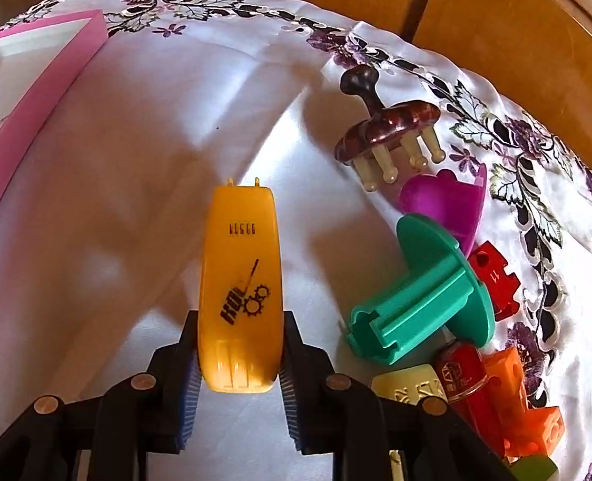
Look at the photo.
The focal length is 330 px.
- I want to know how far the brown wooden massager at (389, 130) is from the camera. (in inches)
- 5.8 inches
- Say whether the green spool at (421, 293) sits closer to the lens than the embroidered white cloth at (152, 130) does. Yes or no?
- yes
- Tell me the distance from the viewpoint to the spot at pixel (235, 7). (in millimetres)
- 262 millimetres
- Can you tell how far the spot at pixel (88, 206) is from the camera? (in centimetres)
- 13.8 centimetres
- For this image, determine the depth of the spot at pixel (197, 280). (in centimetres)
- 13.7 centimetres
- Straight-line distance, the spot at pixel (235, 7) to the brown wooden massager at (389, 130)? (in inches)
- 9.4 inches
